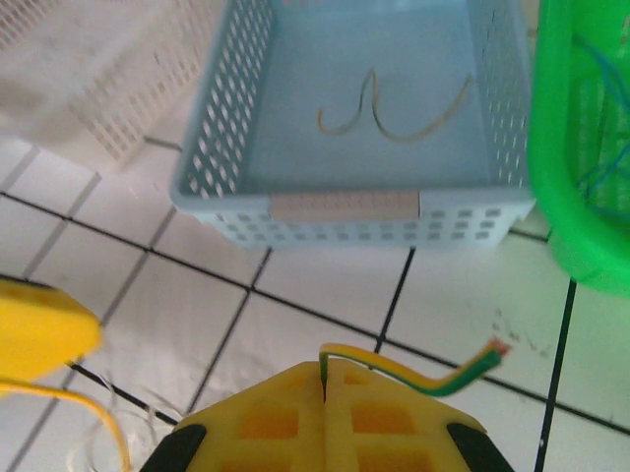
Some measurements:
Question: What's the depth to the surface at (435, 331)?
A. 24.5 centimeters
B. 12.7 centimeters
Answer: A

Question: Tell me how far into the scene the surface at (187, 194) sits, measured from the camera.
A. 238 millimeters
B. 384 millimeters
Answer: A

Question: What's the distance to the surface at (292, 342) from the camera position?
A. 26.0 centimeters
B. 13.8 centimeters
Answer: A

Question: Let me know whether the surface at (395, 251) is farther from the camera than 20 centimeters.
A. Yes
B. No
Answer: A

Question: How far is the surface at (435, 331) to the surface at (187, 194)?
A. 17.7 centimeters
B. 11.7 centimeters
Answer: A

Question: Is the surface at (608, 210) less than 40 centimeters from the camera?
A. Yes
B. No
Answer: A

